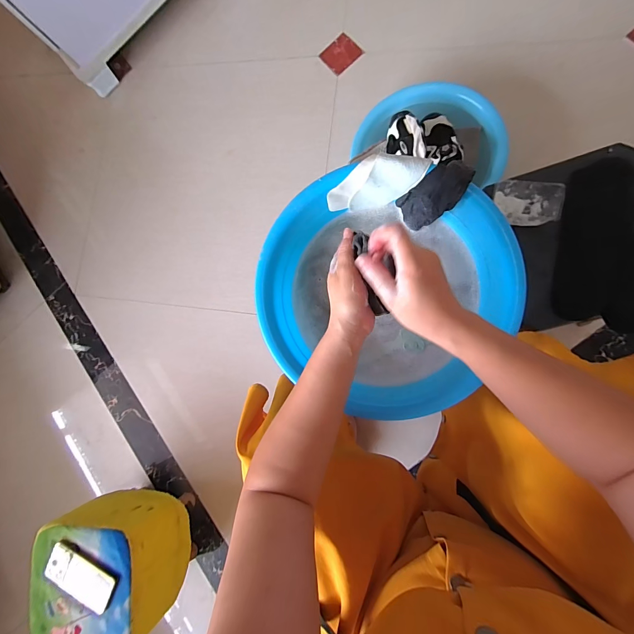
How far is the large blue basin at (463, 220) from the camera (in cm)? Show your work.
Opposite edges: (254, 292), (525, 292)
Physical size across the view ≈ 41.2 cm
Size in the image = 525 − 254 = 271 px
Focal length ≈ 320 px
Depth = focal length × physical size ÷ size in the image = 320 × 41.2 ÷ 271 = 48.6 cm
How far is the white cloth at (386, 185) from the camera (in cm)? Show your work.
Opposite edges: (329, 210), (430, 159)
Physical size across the view ≈ 17.4 cm
Size in the image = √((430 − 329)² + (210 − 159)²) = 113 px
Depth = focal length × physical size ÷ size in the image = 320 × 17.4 ÷ 113 = 49.3 cm
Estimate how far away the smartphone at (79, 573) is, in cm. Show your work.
Opposite edges: (49, 557), (110, 599)
Physical size across the view ≈ 16.0 cm
Size in the image = √((110 − 49)² + (599 − 557)²) = 74 px
Depth = focal length × physical size ÷ size in the image = 320 × 16.0 ÷ 74 = 69.2 cm
